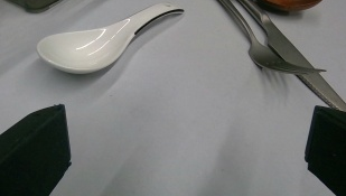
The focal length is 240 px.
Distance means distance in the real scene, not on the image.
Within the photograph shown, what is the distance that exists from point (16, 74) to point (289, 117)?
0.607 ft

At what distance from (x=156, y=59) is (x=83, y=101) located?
0.063m

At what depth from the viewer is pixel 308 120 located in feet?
0.553

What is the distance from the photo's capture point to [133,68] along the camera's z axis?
17.4 cm

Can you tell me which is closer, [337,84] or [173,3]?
[337,84]

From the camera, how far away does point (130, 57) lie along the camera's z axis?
0.180 metres

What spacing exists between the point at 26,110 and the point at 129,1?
136mm

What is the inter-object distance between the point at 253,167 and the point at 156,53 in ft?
0.346

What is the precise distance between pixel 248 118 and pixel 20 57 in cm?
16.1

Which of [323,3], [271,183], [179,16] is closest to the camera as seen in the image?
[271,183]

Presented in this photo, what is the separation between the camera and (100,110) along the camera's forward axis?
14.9cm

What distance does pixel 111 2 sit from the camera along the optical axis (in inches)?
8.61

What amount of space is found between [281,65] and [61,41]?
16.3 centimetres

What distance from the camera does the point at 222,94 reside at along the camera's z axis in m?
0.172

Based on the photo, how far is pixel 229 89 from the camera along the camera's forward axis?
17.6cm

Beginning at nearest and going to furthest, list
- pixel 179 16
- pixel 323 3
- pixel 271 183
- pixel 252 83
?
pixel 271 183, pixel 252 83, pixel 179 16, pixel 323 3

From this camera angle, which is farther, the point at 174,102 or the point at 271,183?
the point at 174,102

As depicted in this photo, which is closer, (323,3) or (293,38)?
(293,38)

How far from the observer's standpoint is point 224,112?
16.2 cm

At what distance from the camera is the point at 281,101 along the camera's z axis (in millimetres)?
176

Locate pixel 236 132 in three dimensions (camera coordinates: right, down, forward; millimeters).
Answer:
(40, 22, 154)

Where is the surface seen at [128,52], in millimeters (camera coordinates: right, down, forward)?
(-34, -35, 183)

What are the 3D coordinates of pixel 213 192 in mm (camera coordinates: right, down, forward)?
(21, 50, 129)
